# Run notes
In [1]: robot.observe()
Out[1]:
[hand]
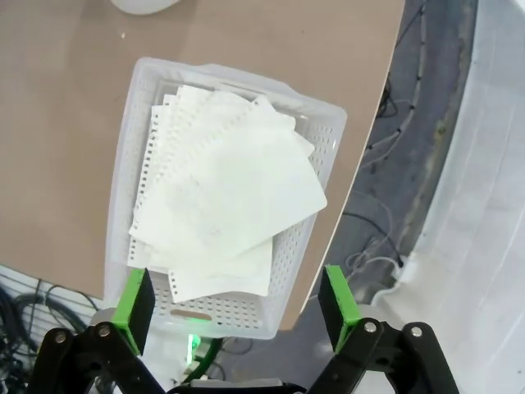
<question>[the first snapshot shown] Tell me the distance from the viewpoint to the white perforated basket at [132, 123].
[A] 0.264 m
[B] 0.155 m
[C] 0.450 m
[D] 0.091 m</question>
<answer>[A]</answer>
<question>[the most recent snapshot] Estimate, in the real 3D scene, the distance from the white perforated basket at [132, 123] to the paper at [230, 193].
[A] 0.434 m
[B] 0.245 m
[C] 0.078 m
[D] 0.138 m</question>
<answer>[D]</answer>
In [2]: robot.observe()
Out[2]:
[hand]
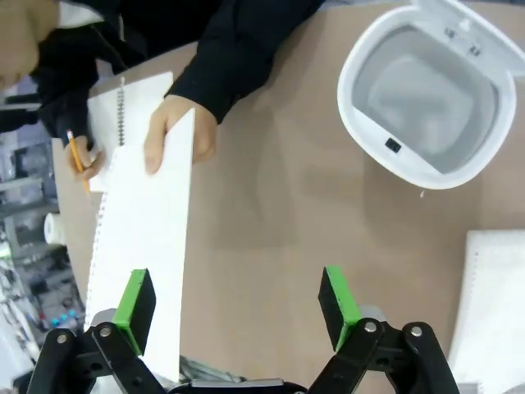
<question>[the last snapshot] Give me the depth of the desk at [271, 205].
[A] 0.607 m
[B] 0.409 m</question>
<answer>[B]</answer>
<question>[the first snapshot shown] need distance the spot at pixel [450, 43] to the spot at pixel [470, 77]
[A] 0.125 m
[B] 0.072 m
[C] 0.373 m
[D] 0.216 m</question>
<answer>[D]</answer>
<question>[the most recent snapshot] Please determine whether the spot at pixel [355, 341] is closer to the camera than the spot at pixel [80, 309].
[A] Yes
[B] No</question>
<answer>[A]</answer>
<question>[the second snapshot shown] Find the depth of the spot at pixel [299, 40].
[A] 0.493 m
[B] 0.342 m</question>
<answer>[B]</answer>
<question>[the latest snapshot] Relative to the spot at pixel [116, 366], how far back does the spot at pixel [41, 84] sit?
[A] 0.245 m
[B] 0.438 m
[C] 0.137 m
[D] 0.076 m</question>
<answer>[B]</answer>
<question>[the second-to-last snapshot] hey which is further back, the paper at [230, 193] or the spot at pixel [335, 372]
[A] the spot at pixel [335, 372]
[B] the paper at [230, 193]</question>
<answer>[B]</answer>
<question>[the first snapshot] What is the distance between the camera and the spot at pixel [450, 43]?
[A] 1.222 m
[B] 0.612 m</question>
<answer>[A]</answer>
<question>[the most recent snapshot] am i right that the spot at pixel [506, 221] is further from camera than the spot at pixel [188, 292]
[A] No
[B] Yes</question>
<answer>[A]</answer>
